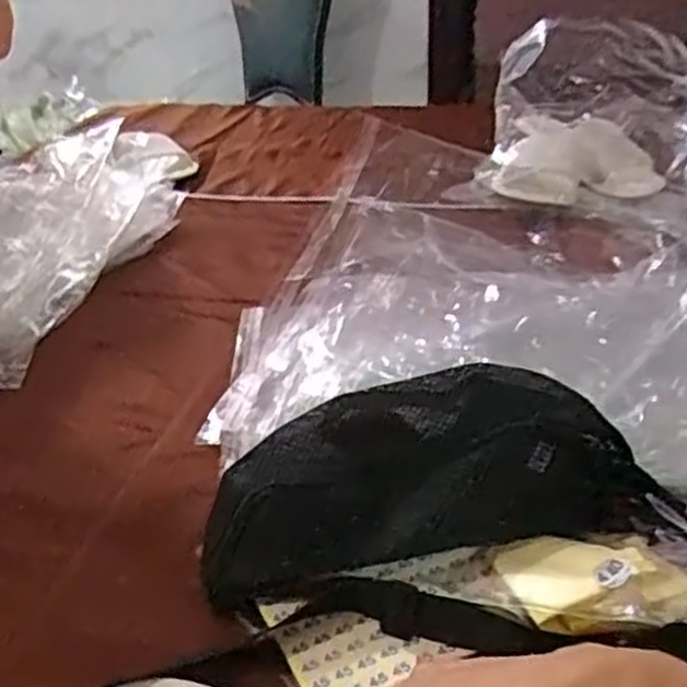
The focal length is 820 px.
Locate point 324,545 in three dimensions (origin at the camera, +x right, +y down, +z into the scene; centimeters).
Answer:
(-1.2, 12.6, 50.3)

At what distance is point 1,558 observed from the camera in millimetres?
526

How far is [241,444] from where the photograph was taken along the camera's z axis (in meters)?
0.612

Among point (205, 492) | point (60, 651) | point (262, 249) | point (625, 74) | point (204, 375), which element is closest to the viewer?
point (60, 651)

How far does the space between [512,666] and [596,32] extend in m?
1.005

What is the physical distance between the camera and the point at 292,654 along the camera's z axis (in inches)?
17.53

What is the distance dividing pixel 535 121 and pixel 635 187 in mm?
157

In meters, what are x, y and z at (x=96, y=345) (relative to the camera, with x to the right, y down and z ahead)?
(-0.229, 0.002, 0.755)

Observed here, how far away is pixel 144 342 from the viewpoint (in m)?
0.767

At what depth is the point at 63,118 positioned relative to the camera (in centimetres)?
274.0

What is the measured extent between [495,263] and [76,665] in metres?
0.439

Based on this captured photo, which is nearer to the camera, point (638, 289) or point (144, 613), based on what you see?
point (144, 613)

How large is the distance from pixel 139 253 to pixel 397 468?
553 millimetres

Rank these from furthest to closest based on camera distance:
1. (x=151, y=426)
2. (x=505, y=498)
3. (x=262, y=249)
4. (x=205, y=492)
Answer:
1. (x=262, y=249)
2. (x=151, y=426)
3. (x=205, y=492)
4. (x=505, y=498)

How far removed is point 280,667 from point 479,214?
0.689 metres

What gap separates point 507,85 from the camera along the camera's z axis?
3.863 feet

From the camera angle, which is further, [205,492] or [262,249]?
[262,249]

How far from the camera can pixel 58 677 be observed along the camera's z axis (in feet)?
1.452

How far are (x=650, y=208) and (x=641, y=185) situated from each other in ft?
0.136

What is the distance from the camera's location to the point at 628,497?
0.520 meters

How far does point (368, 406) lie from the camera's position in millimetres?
565

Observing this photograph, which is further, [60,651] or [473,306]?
[473,306]

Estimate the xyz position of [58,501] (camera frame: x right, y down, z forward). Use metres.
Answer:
(-0.204, 0.113, 0.571)
